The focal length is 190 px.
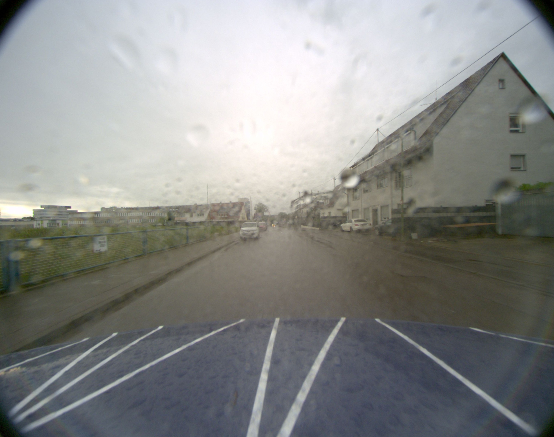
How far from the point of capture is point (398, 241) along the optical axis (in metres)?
11.9

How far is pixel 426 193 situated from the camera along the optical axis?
14.1 m

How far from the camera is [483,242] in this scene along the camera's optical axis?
9910mm

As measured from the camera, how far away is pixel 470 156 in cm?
1343

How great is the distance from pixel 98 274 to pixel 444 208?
734 inches

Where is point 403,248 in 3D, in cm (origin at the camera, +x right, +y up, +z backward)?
(644, -145, -997)

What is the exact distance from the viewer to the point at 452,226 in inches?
443

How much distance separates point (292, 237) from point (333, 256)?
9.78 metres

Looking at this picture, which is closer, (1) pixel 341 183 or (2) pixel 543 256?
(2) pixel 543 256

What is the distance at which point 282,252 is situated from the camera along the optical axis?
995 cm

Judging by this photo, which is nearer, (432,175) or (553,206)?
(553,206)

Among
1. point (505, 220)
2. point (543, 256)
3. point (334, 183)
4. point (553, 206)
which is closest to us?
point (543, 256)

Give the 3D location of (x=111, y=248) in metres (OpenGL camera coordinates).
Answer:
(-5.63, -0.92, -6.59)

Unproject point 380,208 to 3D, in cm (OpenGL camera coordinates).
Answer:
(1064, 129, -2027)

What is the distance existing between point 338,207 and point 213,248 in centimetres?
3005

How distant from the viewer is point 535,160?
533 inches

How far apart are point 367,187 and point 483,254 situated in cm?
1644

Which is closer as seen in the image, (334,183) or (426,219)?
(426,219)

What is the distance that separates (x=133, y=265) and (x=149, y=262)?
63cm

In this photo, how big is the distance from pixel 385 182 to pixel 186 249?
18966 millimetres

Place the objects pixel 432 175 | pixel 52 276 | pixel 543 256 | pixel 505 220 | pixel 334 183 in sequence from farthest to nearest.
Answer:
pixel 334 183, pixel 432 175, pixel 505 220, pixel 543 256, pixel 52 276

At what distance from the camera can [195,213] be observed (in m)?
67.8

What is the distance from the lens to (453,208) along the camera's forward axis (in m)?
13.4
